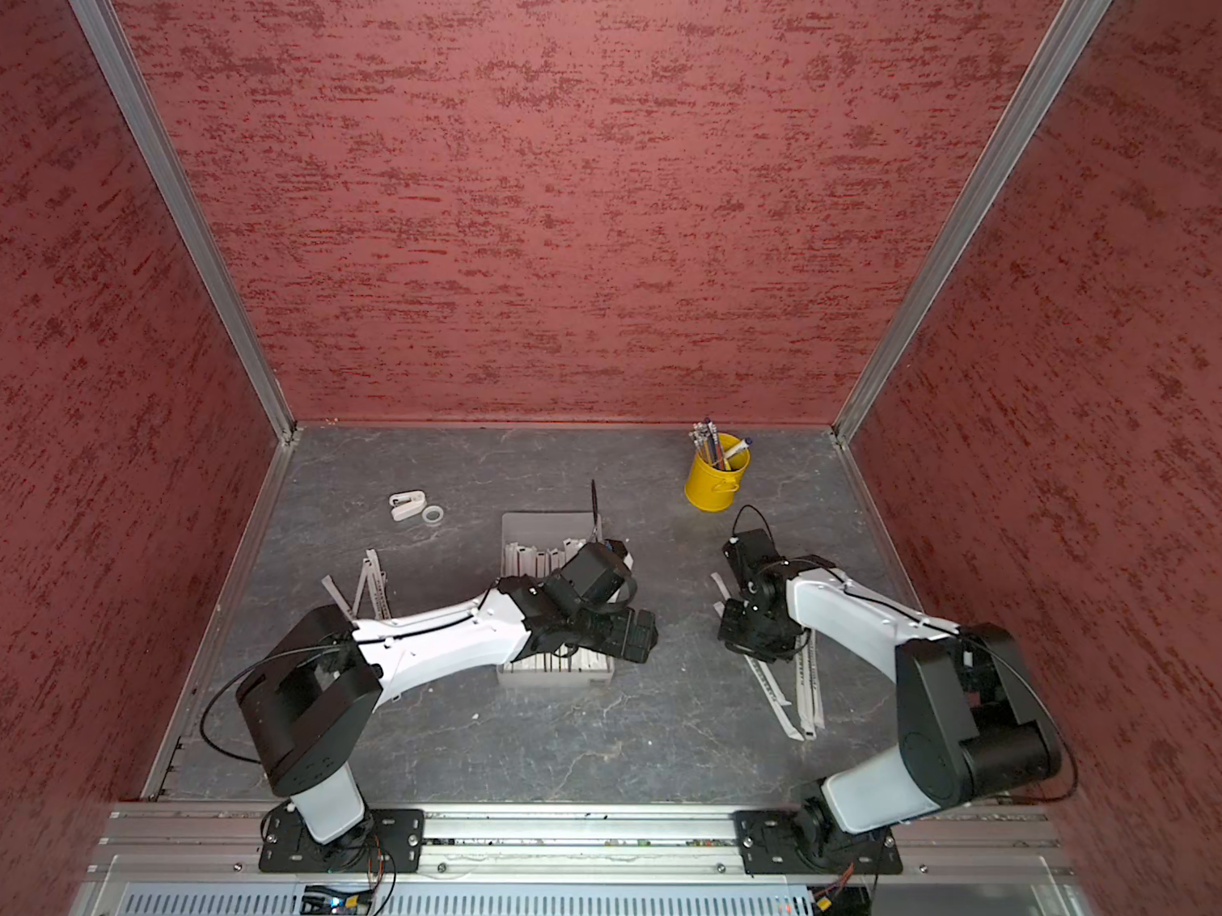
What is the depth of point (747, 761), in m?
0.826
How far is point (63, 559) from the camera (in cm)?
68.7
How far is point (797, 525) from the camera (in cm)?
108.5
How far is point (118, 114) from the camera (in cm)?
77.9
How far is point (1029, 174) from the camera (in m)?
0.812
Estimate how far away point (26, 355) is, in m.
0.640
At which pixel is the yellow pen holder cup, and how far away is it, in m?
(710, 488), 1.051 m
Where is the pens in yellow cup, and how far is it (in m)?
(704, 432), 0.978 m
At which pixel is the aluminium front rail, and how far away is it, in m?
(1001, 840), 0.775 m
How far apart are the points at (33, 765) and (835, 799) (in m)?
0.889
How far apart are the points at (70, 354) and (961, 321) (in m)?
1.263
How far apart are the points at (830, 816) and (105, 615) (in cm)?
91.4
